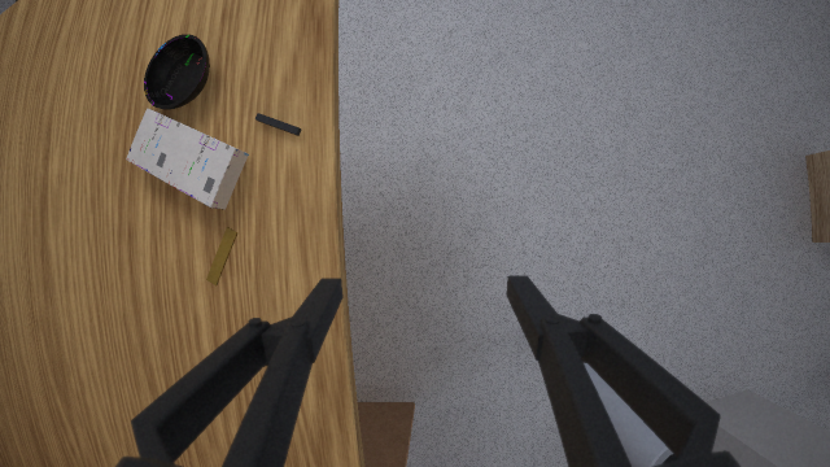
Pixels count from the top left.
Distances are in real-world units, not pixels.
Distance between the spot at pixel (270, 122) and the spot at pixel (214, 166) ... 8.5 cm
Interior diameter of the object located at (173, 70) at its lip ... 9.8 cm
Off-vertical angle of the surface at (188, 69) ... 90 deg
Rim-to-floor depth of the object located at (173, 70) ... 2.9 cm
